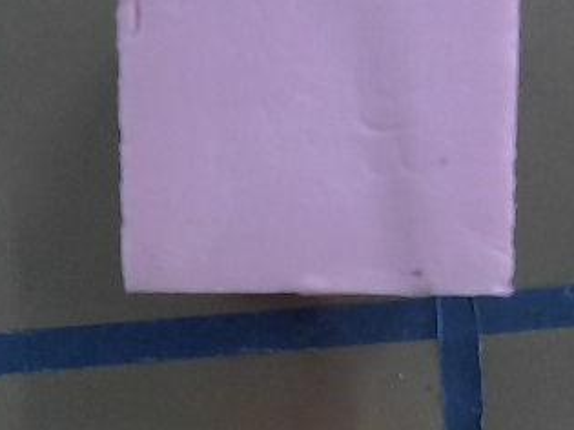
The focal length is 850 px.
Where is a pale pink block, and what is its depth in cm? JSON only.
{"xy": [321, 53], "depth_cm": 13.1}
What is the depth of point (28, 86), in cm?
18.5
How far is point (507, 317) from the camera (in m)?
0.195
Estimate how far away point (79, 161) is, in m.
0.187
